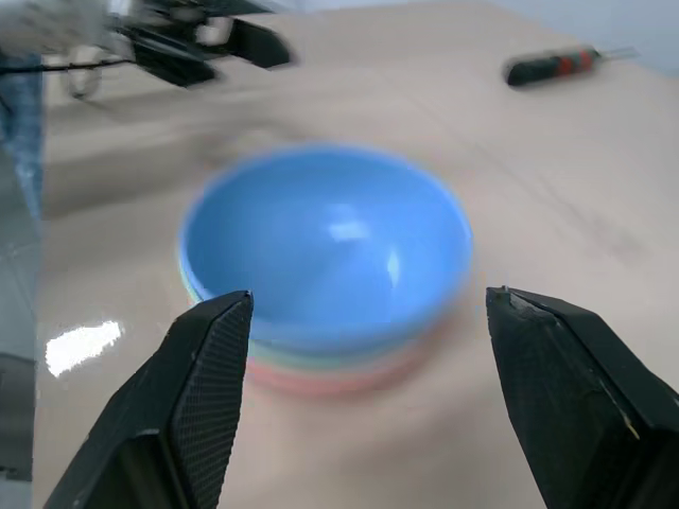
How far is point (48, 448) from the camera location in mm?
208

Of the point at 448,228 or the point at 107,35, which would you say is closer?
the point at 448,228

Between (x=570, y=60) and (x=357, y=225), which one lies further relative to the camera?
(x=570, y=60)

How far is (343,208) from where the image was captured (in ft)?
0.918

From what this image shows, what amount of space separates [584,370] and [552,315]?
0.53 inches

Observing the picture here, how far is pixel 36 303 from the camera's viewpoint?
0.931 feet

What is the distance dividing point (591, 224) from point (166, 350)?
36.2cm

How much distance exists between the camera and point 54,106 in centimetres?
43.3

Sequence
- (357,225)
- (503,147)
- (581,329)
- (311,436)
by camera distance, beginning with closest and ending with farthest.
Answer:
(581,329)
(311,436)
(357,225)
(503,147)

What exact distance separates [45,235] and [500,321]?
12.96 inches

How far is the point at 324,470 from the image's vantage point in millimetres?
195

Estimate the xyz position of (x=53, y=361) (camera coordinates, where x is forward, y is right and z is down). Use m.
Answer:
(0.239, -0.162, 0.061)

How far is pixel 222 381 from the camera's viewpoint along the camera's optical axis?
7.7cm

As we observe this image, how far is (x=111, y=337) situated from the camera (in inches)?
9.80

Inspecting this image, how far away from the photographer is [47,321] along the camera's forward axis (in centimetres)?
25.6

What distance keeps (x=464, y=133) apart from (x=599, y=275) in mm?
204

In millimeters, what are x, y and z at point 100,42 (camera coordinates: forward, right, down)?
(333, -189, -171)

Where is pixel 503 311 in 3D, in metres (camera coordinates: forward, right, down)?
(0.093, 0.038, 0.013)

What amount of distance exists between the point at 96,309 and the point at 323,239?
0.495 feet

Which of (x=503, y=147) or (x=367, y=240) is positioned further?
(x=503, y=147)

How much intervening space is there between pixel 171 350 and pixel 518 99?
54.4 centimetres

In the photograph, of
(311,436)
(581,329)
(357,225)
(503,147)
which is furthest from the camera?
(503,147)

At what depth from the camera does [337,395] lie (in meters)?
0.222
